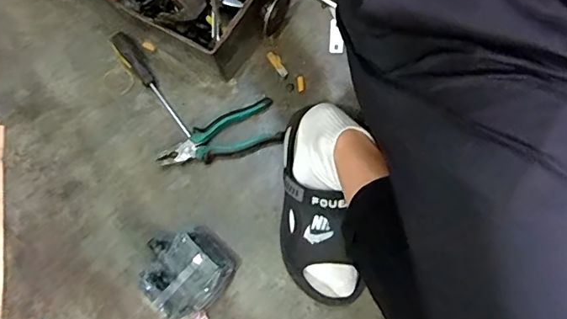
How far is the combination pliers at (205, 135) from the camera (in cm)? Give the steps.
Edges: (172, 165), (281, 131)
Physical size across the line of sight ~ 17.6 cm
Apparent size = sqrt((281 - 172)**2 + (165 - 131)**2) = 114 px
Focal length ~ 480 px
Distance from the camera = focal length * physical size / apparent size = 480 * 17.6 / 114 = 74.1 cm
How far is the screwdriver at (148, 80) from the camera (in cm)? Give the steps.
Edges: (117, 32), (188, 138)
Physical size across the line of sight ~ 20.3 cm
Apparent size = sqrt((188 - 117)**2 + (138 - 32)**2) = 128 px
Distance from the camera = focal length * physical size / apparent size = 480 * 20.3 / 128 = 76.1 cm
